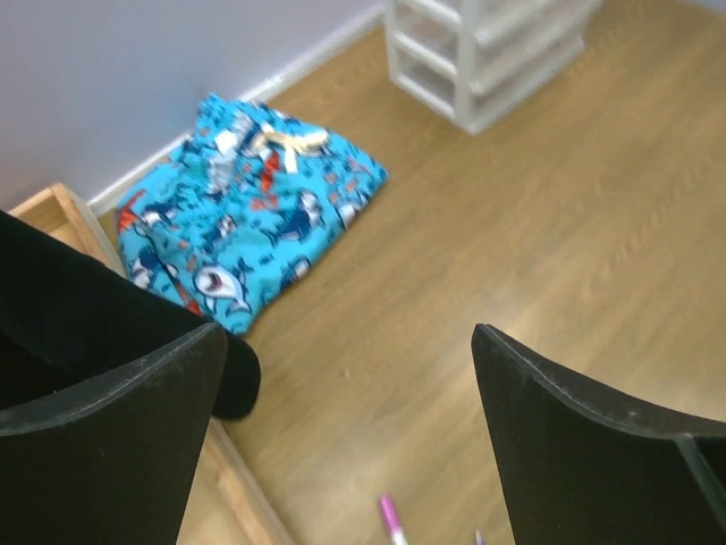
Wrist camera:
fingertip plane to the blue cloth seen at (233, 218) - 31.9 centimeters.
the pink-capped glitter tube seen at (389, 513) distance (gripper tips) - 31.3 centimeters.
gripper lateral delta to the blue cloth seen at (233, 218) - Left by 15.4 centimeters.
